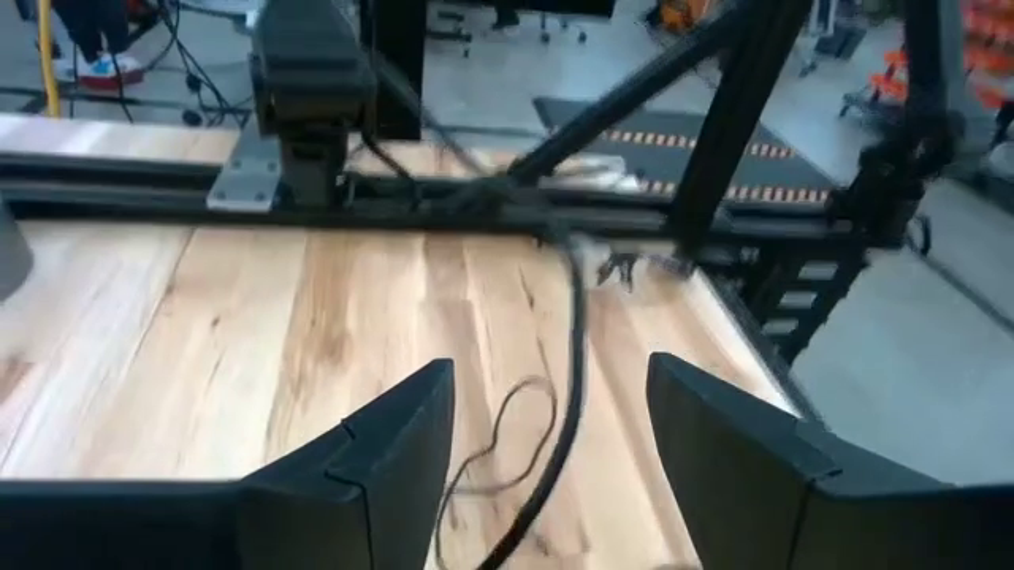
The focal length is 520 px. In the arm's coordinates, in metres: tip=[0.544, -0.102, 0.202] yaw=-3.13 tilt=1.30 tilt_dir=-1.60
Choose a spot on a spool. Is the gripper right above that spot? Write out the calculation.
Spool: at (16, 252)
Where the gripper would land: below the image
Offset right in the image ≈ -0.330 m
Offset up in the image ≈ 0.218 m
Image right, in the arm's axes = (cos(yaw), sin(yaw)) = (cos(-3.13), sin(-3.13)) = (-1.000, -0.012)
Image up, in the arm's axes = (-sin(yaw), cos(yaw)) = (0.012, -1.000)
Move = offset right × image right + offset up × image up = -0.330 × (-1.000, -0.012) + 0.218 × (0.012, -1.000) = (0.333, -0.214) m
Goal = tip + move = (0.544, -0.102) + (0.333, -0.214) = (0.877, -0.316) m
Distance to move = √(0.333² + (-0.214)²) = 0.396 m
Lined up (within 0.02 m)? 0.396 ≥ 0.02, so no
